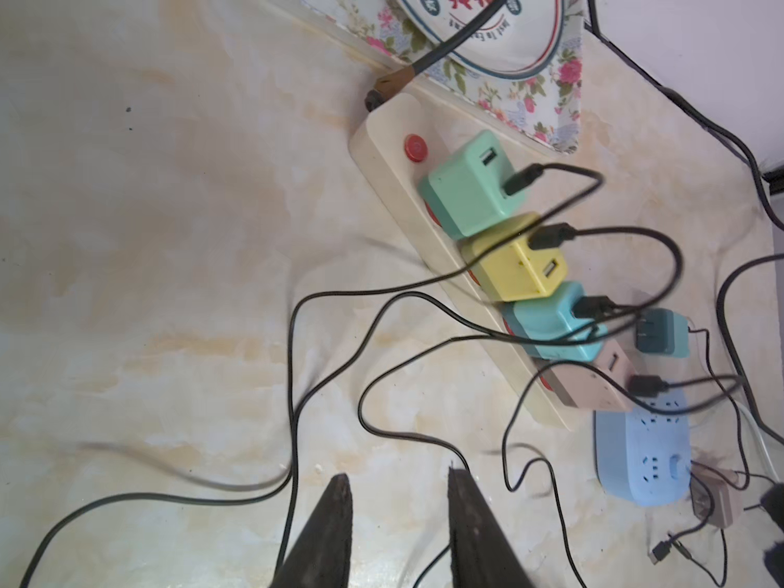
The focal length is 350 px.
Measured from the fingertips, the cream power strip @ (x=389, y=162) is 6.7 inches away.
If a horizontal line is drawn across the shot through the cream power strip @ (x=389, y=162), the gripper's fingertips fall below it.
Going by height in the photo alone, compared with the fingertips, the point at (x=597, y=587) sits lower.
